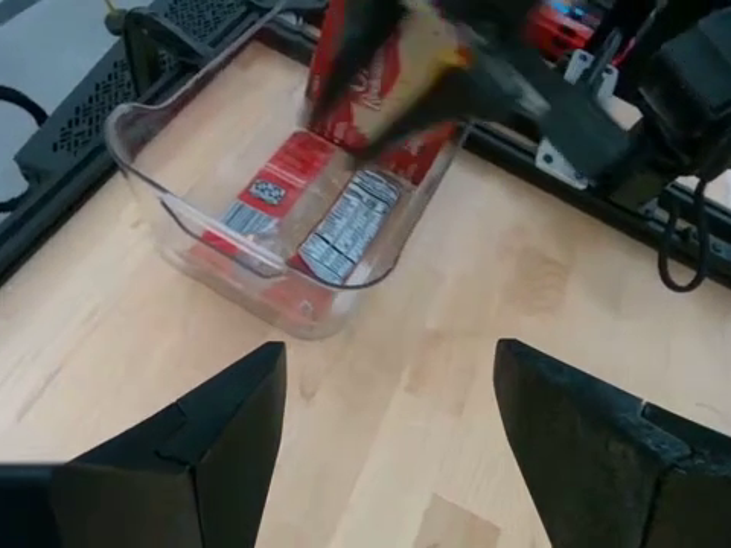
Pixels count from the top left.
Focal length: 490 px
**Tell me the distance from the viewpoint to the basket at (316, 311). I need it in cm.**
33 cm, roughly.

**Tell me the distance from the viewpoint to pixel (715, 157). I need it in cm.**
36 cm, roughly.

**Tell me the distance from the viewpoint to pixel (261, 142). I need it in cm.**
40 cm, roughly.

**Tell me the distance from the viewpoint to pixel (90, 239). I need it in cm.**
32 cm, roughly.

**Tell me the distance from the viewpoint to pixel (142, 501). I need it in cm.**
5 cm, roughly.

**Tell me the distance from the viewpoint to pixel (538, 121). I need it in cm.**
19 cm, roughly.

